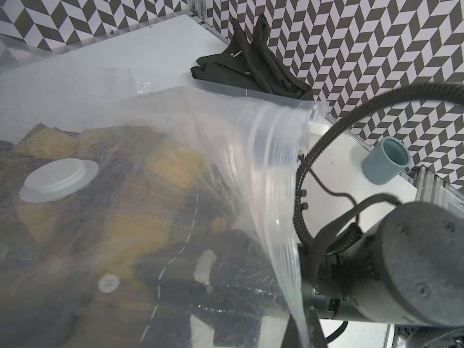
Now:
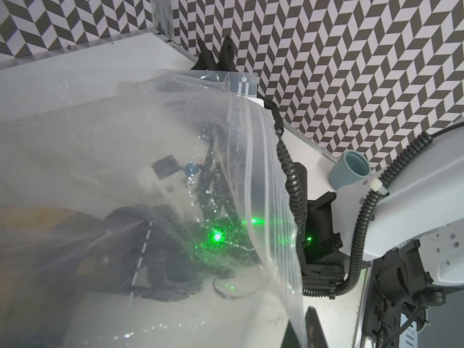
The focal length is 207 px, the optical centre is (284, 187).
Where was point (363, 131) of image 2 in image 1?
[402, 117]
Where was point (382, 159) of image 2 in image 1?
[422, 148]
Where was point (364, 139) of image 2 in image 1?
[402, 125]
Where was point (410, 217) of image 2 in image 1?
moved
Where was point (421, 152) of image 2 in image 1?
moved
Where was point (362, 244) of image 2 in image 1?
moved
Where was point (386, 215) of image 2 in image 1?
moved
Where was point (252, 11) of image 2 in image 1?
out of view
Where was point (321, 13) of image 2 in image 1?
out of view
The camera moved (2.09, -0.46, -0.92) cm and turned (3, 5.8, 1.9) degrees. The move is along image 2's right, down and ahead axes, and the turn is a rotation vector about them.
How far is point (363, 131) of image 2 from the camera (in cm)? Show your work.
Match in image 1: (402, 117)
Lens distortion: small
Without the rotation = (402, 117) rotated by (-3, -5.8, -1.9) degrees = (372, 129)
Parallax in x = 372 - 363 = 9 px, too small to triangulate
Depth: about 54.6 cm
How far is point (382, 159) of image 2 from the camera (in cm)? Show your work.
Match in image 1: (422, 148)
Lens distortion: small
Without the rotation = (422, 148) rotated by (-3, -5.8, -1.9) degrees = (391, 157)
Parallax in x = 391 - 382 = 9 px, too small to triangulate
Depth: about 58.0 cm
